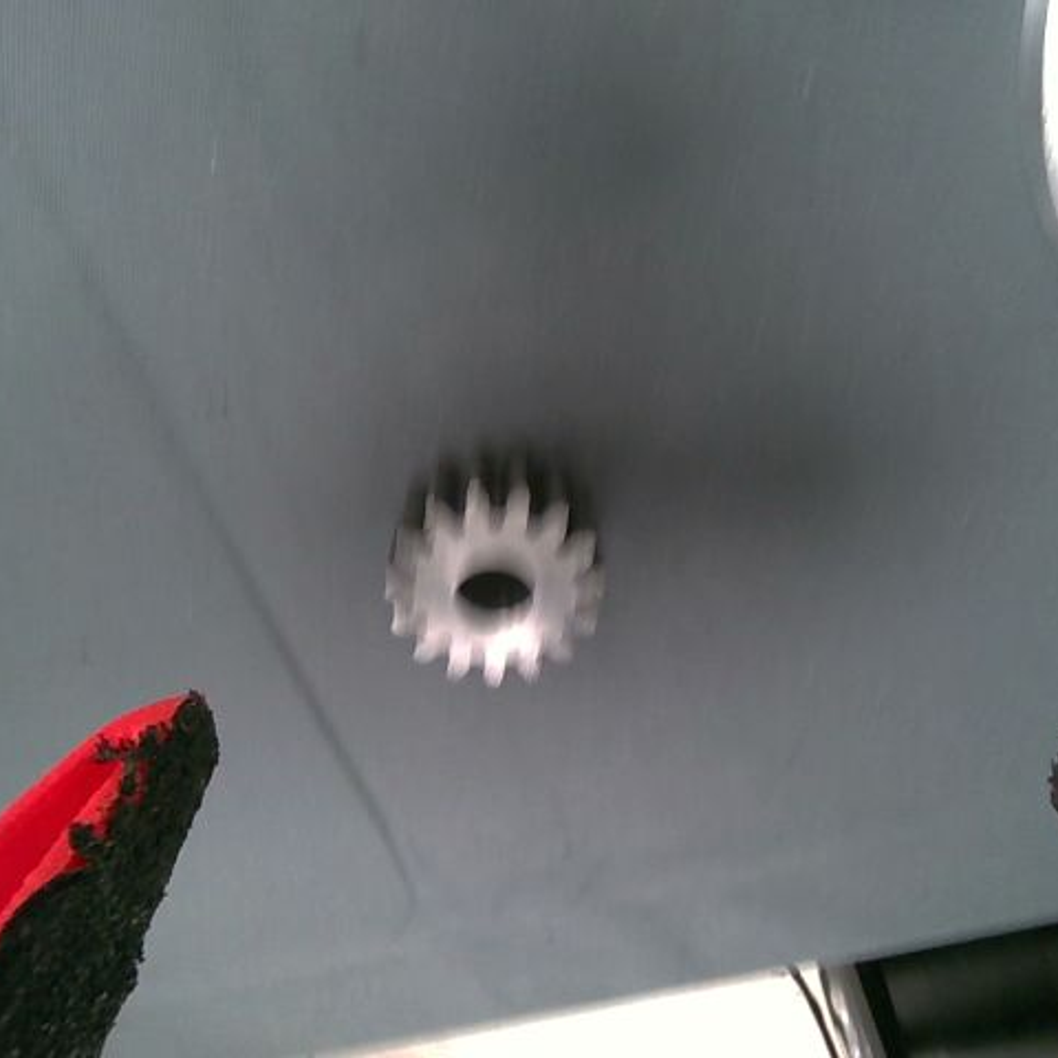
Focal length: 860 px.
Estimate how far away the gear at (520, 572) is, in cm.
15.9
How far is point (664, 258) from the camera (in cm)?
15.5
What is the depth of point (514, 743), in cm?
21.4
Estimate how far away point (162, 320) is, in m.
0.154
